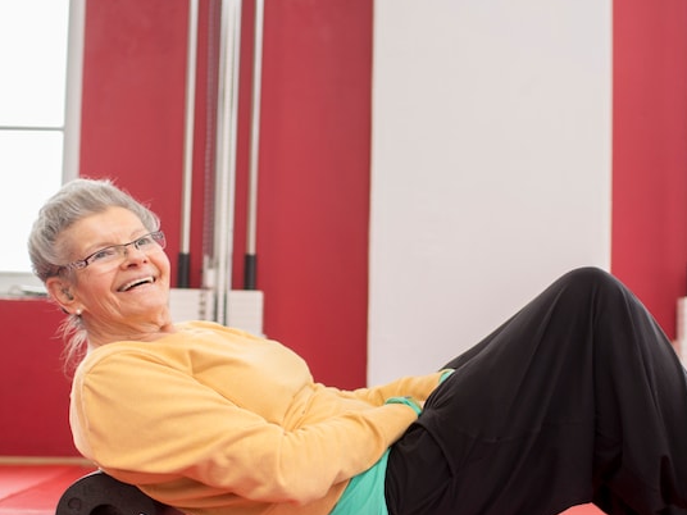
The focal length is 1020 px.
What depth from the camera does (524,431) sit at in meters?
1.81

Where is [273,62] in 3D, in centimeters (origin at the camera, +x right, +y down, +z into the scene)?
(-28, -80, 424)

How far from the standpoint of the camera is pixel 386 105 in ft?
12.5

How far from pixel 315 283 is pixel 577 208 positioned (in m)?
1.10

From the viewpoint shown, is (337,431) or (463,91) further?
(463,91)

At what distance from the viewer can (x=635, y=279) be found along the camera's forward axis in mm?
4128

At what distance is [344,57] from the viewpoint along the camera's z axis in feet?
13.9

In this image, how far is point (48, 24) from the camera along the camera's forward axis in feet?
14.9

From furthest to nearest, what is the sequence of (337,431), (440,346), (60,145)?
(60,145) > (440,346) > (337,431)

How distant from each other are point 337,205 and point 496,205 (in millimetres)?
724

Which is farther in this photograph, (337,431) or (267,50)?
(267,50)

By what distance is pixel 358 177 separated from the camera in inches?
165

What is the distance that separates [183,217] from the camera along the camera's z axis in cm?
413

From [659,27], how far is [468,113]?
1029mm

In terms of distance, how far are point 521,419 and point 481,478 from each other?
129 mm

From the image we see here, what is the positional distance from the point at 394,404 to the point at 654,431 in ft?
1.76

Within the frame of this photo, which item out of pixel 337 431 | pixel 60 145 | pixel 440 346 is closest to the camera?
pixel 337 431

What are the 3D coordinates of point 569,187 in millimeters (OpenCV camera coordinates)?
(841, -260, 3771)

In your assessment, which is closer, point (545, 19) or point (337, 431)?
point (337, 431)

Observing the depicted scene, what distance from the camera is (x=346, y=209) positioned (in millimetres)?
4194

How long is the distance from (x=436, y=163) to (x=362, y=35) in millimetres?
767

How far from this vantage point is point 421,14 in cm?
384

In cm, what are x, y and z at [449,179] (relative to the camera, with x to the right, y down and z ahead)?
(39, -29, 378)
